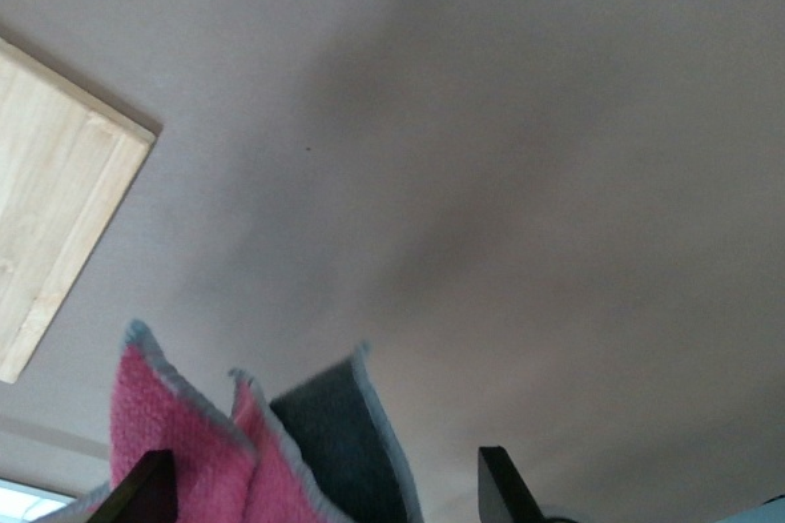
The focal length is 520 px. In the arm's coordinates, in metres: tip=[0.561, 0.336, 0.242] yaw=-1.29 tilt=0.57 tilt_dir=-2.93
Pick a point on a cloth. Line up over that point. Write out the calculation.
Cloth: at (273, 491)
Spot straight below the gripper: (328, 454)
Error right in the image: about -0.015 m
Error up in the image: about -0.002 m
Image right, in the arm's axes = (cos(yaw), sin(yaw)) = (cos(-1.29), sin(-1.29)) = (0.277, -0.961)
Image up, in the arm's axes = (-sin(yaw), cos(yaw)) = (0.961, 0.277)
Move = error right * image right + error up * image up = -0.015 * (0.277, -0.961) + (-0.002) * (0.961, 0.277) = (-0.006, 0.014) m
New position = tip + move = (0.561, 0.336) + (-0.006, 0.014) = (0.555, 0.350) m
Length of the move = sqrt((-0.006)^2 + 0.014^2) = 0.015 m
Lined up already (within 0.02 m)? 0.015 < 0.02, so yes
